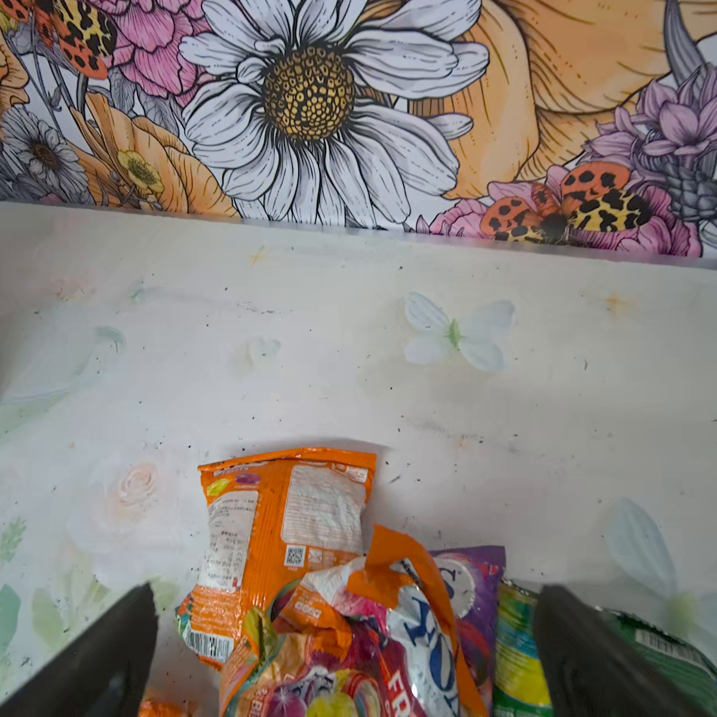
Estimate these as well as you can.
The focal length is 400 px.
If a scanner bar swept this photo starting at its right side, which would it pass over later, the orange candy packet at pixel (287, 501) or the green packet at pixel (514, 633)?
the orange candy packet
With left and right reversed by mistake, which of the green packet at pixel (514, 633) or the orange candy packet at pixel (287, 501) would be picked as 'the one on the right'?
the orange candy packet
